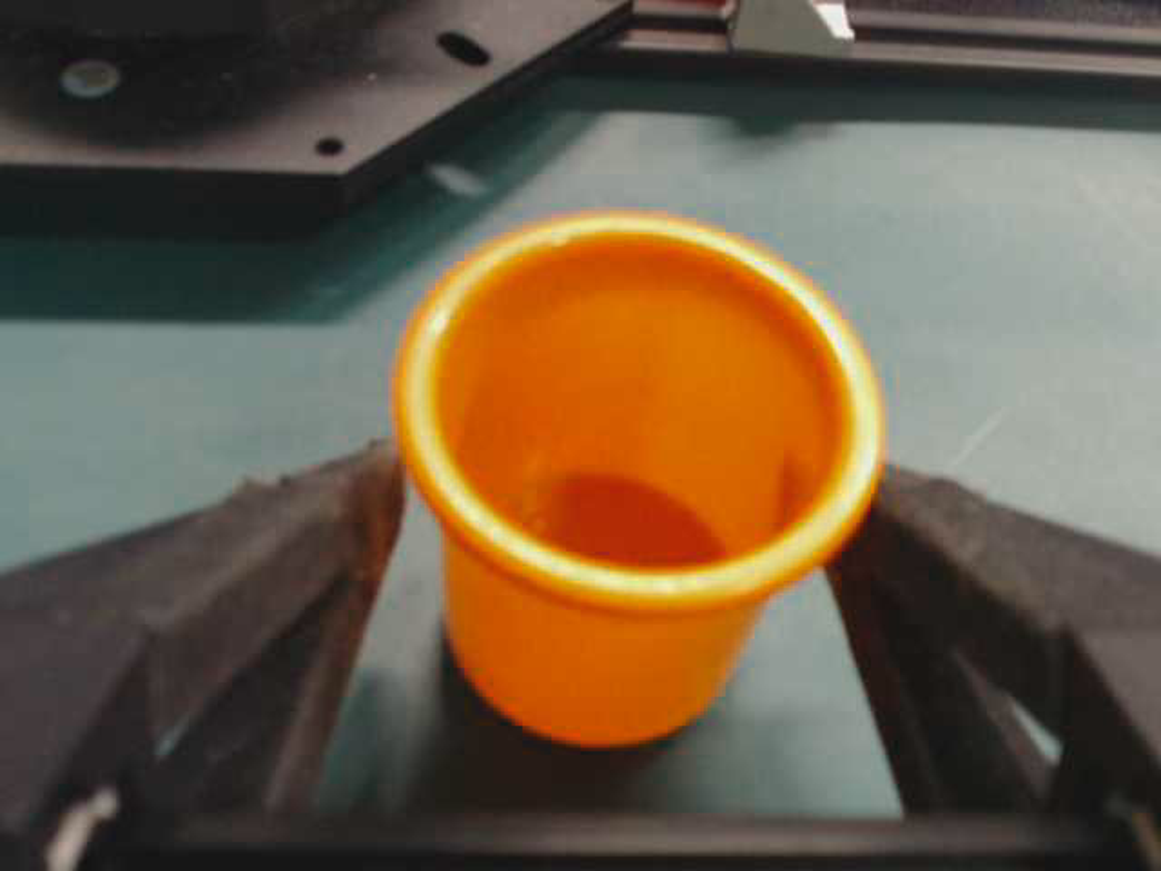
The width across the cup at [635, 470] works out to 0.05 m.
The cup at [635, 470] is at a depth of 0.18 m.
